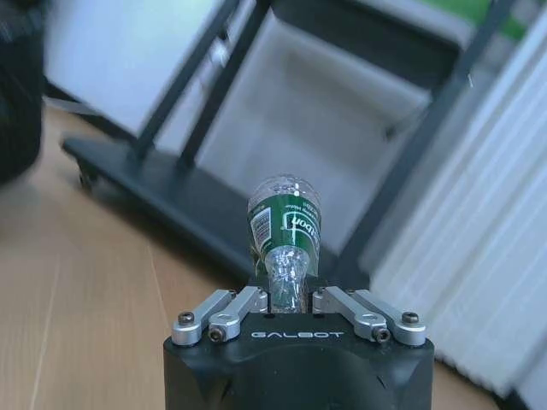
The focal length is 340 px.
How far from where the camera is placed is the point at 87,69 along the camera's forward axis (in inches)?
45.44

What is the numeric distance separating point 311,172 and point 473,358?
0.60 meters

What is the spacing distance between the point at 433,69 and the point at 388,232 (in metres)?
0.42

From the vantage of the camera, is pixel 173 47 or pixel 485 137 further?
pixel 173 47

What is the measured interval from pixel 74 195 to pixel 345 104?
71.4cm

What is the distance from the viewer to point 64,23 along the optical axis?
1162 mm

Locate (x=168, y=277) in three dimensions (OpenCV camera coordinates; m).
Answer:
(-0.166, 0.115, 0.556)

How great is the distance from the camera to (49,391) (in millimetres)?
294

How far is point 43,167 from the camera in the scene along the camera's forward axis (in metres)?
0.68

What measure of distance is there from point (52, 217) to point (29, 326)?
248 mm

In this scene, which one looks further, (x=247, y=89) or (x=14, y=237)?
(x=247, y=89)

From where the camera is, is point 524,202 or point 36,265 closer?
point 36,265

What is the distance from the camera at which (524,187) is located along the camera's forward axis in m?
0.71

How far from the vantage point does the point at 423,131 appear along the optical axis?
2.086 feet

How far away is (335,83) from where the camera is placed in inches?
37.11

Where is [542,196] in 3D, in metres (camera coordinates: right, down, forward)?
(0.582, -0.024, 0.704)

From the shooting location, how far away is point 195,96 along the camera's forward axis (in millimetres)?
1054

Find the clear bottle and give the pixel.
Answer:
(285, 224)
